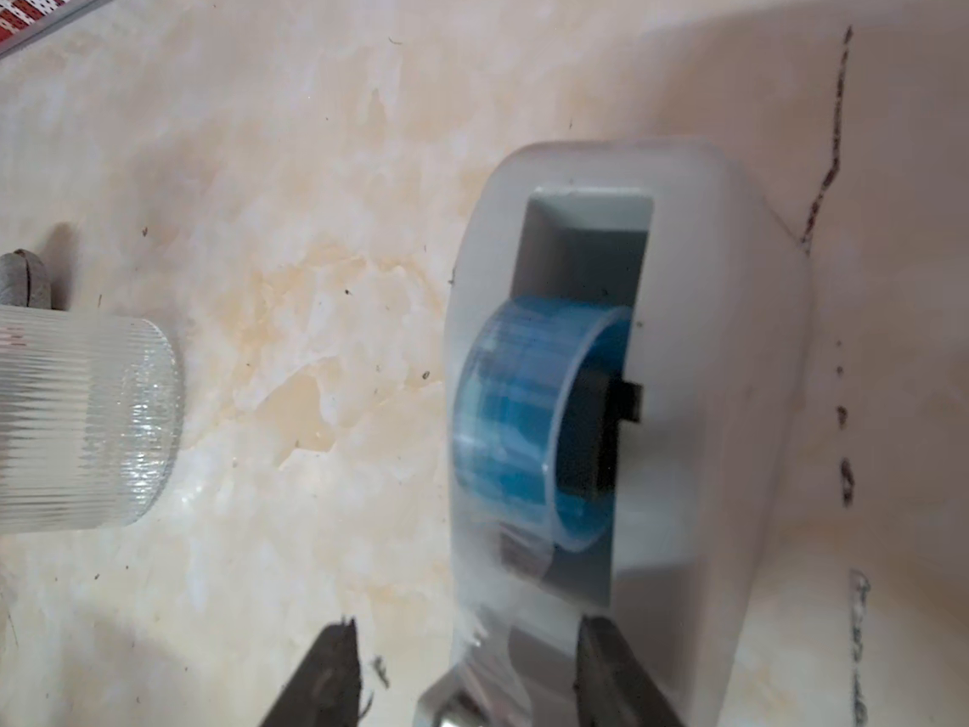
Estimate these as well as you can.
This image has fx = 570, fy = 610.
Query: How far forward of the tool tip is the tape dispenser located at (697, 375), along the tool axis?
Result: ~0.012 metres.
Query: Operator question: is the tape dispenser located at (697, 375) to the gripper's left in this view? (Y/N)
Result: N.
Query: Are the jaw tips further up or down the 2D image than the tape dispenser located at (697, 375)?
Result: Down.
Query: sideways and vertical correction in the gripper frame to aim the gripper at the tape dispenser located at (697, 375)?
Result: Right 0.035 metres, then up 0.046 metres.
